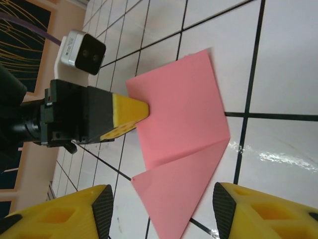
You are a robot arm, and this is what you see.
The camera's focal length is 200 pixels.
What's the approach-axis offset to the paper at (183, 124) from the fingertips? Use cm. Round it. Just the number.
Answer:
11
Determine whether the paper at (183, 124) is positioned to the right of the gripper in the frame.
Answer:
yes
